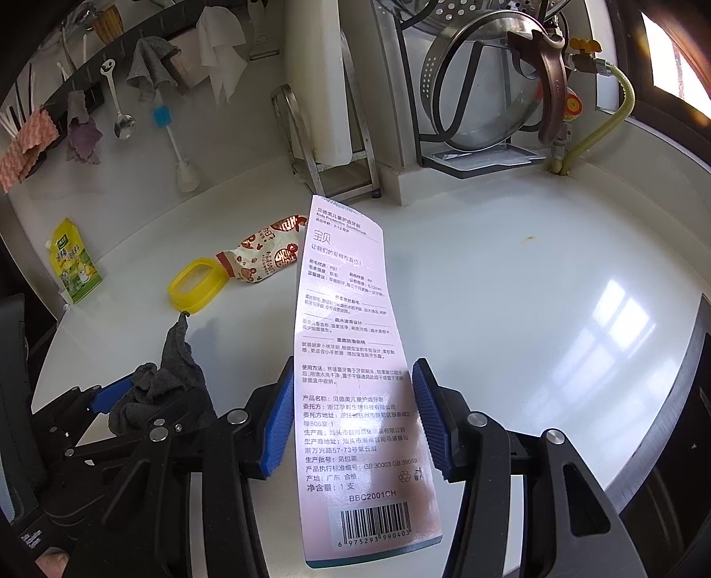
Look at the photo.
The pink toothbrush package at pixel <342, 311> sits 13 centimeters from the camera.
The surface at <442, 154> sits 27 centimeters from the camera.
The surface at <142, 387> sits 16 centimeters from the camera.
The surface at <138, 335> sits 24 centimeters from the camera.
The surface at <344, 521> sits 7 centimeters from the camera.
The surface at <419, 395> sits 11 centimeters from the camera.
